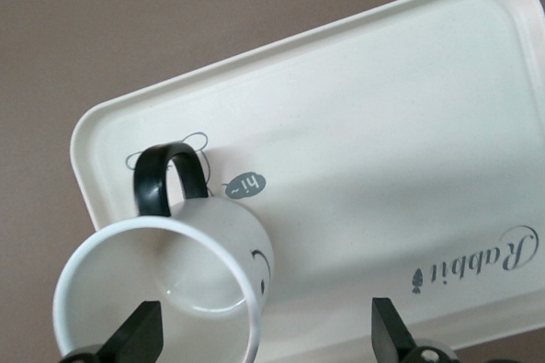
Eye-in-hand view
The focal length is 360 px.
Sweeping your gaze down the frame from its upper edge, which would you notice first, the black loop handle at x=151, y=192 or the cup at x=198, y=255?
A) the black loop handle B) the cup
A)
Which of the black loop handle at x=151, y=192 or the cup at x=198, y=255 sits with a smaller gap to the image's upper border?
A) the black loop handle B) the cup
A)
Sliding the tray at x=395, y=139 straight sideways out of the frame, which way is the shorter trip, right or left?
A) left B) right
B)
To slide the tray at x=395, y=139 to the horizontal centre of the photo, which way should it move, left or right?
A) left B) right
A)
